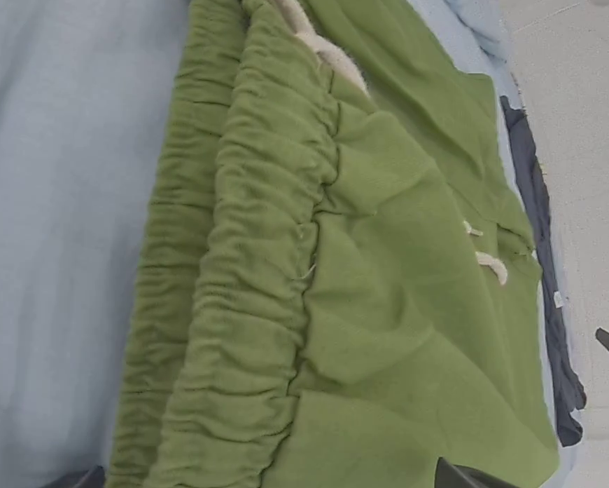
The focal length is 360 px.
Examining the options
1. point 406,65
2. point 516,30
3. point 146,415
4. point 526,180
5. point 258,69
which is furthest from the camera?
point 516,30

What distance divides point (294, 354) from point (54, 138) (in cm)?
8.4

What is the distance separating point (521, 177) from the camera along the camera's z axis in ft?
1.93

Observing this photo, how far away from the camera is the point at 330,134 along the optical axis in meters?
0.10

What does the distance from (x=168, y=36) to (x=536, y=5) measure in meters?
1.52

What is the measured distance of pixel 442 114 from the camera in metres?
0.20

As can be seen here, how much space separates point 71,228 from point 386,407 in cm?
9.9

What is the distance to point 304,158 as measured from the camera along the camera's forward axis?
0.298ft

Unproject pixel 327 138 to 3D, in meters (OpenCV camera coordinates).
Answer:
(0.007, -0.029, 0.100)

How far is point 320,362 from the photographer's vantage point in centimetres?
8.4

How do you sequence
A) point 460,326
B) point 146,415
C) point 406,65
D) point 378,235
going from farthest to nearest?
point 406,65, point 460,326, point 378,235, point 146,415

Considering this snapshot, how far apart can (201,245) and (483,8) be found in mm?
904

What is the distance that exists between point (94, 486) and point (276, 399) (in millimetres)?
50

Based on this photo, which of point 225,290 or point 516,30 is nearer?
point 225,290

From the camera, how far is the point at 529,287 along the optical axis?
400 mm

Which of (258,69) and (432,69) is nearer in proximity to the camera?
(258,69)

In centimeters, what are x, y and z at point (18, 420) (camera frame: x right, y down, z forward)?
(-6.3, 3.7, 5.9)

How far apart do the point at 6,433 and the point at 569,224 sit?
3.745ft

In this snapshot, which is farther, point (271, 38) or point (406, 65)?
point (406, 65)

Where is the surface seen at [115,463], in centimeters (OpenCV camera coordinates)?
(-4.2, 4.8, 6.5)

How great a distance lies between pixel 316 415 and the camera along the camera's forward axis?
0.271 ft

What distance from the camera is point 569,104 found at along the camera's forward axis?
37.13 inches

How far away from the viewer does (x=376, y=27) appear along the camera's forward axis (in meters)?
0.17
